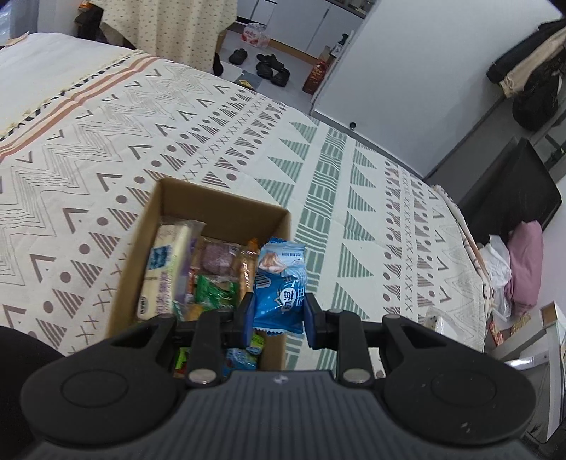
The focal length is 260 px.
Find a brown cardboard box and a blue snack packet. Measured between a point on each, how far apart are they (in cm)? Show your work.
Brown cardboard box: at (234, 219), depth ≈ 30.2 cm
Blue snack packet: at (279, 283), depth ≈ 14.2 cm
Difference across the image ≈ 6.9 cm
Depth difference = 30.2 - 14.2 = 16.0 cm
Distance = √(difference across the image² + depth difference²) = √(6.9² + 16.0²) = 17.4 cm
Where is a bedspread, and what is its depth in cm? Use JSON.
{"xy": [83, 163], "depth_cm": 32.7}
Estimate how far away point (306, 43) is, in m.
2.10
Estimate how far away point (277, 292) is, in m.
0.14
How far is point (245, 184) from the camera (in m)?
0.43
